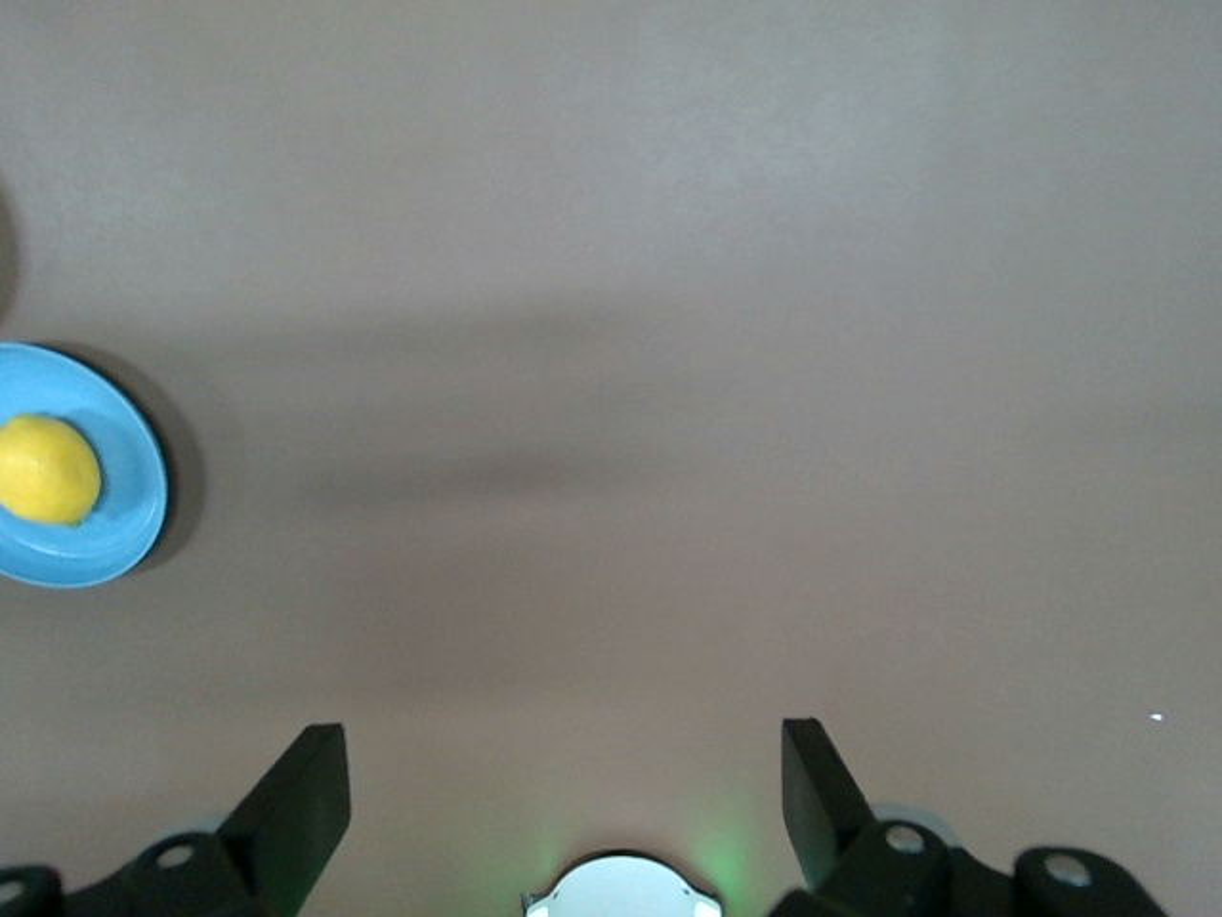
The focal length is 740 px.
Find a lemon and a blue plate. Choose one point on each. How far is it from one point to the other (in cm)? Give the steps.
Lemon: at (48, 463), depth ≈ 52.7 cm
Blue plate: at (44, 383), depth ≈ 55.4 cm
Difference in the image plane ≈ 6.5 cm
Depth difference = 55.4 - 52.7 = 2.7 cm
Total distance = √(difference in the image plane² + depth difference²) = √(6.5² + 2.7²) = 7.0 cm
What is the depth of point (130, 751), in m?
0.675
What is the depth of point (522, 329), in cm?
53.8
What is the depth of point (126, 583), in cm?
61.8
